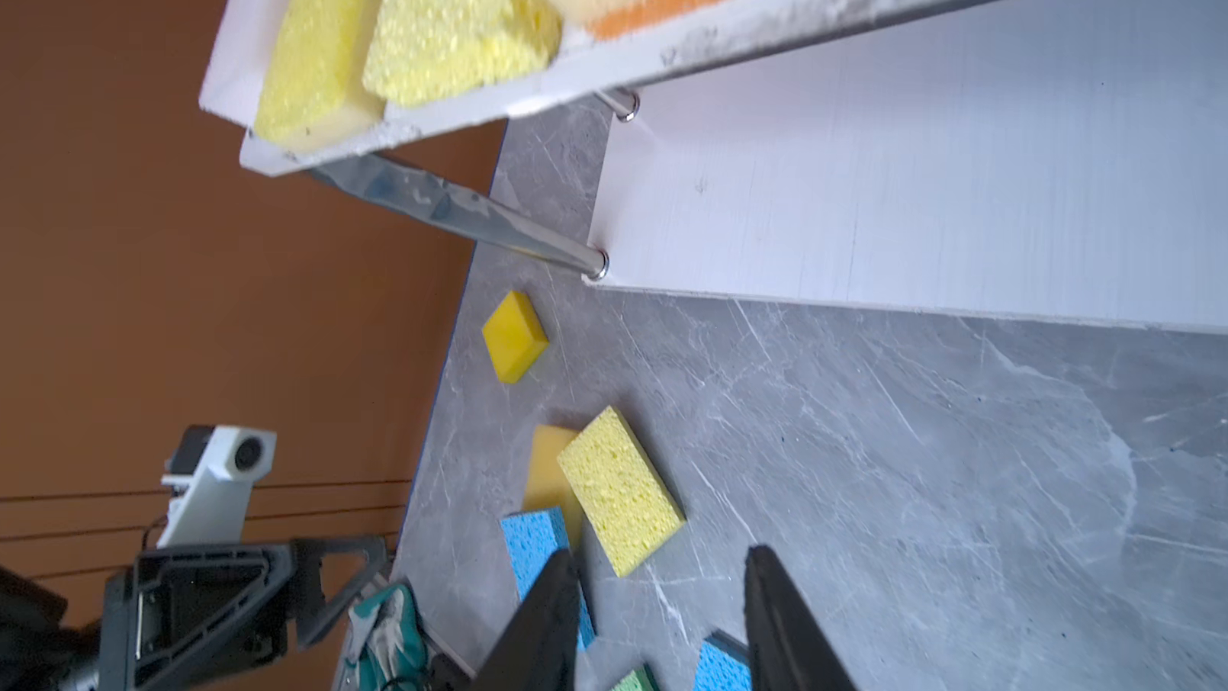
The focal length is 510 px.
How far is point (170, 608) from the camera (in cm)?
27.1
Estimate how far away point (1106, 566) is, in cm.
29.5
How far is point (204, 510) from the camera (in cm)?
33.2
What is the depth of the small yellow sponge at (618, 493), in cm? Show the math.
Real size ≈ 12.1 cm
Edges: (581, 432), (653, 551)
Size in the image = sqrt((653 - 581)^2 + (551 - 432)^2) = 139 px
Distance from the camera = focal length * real size / size in the image = 510 * 12.1 / 139 = 44.4 cm
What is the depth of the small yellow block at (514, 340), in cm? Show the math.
Real size ≈ 8.7 cm
Edges: (499, 305), (527, 369)
Size in the image = sqrt((527 - 499)^2 + (369 - 305)^2) = 70 px
Distance from the camera = focal length * real size / size in the image = 510 * 8.7 / 70 = 63.4 cm
